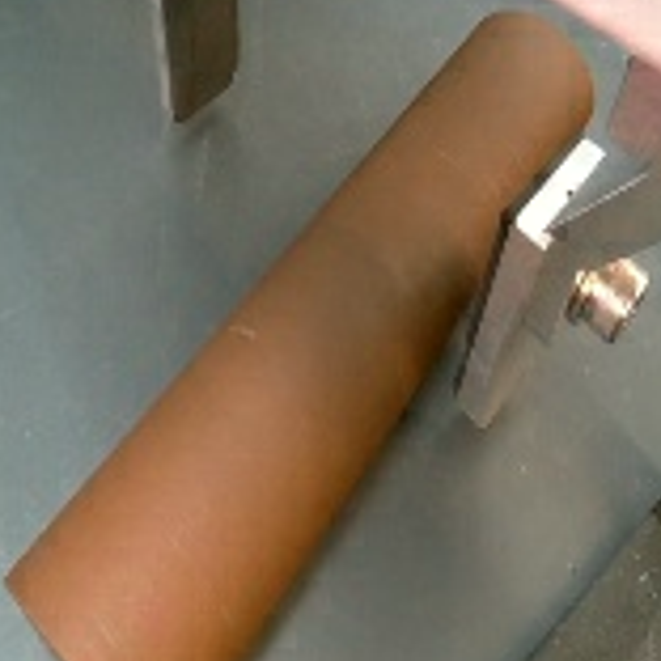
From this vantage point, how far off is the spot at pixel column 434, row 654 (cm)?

11.7 cm

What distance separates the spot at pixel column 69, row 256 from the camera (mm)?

150 mm

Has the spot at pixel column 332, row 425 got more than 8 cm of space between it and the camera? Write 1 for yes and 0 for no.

1

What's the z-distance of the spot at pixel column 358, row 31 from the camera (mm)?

198 mm

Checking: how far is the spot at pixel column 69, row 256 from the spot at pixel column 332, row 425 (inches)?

3.0 in

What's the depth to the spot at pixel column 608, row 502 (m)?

0.134 m

